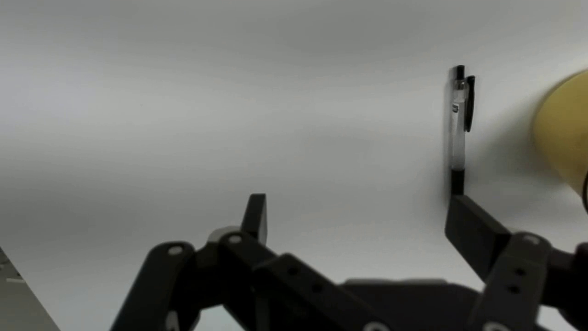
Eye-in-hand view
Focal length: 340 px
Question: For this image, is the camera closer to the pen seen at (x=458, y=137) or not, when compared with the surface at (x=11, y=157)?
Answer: yes

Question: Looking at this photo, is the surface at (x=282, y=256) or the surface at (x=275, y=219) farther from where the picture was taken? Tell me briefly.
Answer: My answer is the surface at (x=275, y=219).

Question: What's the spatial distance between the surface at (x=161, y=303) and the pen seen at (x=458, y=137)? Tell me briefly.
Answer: approx 0.269 m

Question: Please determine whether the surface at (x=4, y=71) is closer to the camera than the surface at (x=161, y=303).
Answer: no

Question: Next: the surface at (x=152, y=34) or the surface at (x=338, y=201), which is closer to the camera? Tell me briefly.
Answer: The surface at (x=152, y=34) is closer to the camera.

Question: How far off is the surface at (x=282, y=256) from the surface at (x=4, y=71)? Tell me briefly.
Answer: Straight line: 0.363 m.

